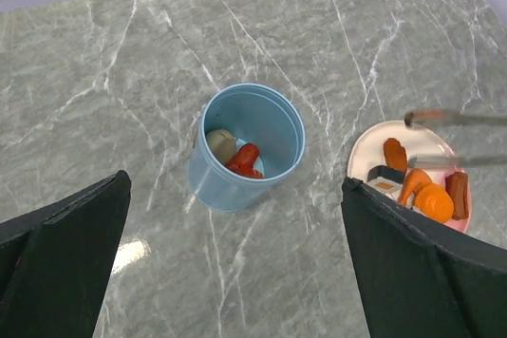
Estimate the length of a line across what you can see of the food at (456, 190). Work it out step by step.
Physical span ≈ 7.2 cm
Endpoints: (456, 172), (457, 219)
Span in pixels = √((457 - 456)² + (219 - 172)²) = 47 px
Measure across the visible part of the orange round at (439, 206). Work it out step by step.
Physical span ≈ 5.5 cm
Endpoints: (421, 188), (450, 217)
Span in pixels = √((450 - 421)² + (217 - 188)²) = 41 px
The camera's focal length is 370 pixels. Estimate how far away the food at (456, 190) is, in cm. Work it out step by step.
Distance from the camera = focal length × physical span / span in pixels = 370 × 7.2 / 47 = 56.7 cm
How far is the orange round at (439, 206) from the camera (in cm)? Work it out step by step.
Distance from the camera = focal length × physical span / span in pixels = 370 × 5.5 / 41 = 49.6 cm
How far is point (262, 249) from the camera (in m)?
0.48
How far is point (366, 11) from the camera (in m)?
0.68
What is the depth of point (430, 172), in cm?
57.9
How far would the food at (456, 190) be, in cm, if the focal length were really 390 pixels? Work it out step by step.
Distance from the camera = focal length × physical span / span in pixels = 390 × 7.2 / 47 = 59.7 cm
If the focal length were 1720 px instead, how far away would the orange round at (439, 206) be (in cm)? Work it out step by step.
Distance from the camera = focal length × physical span / span in pixels = 1720 × 5.5 / 41 = 230.7 cm
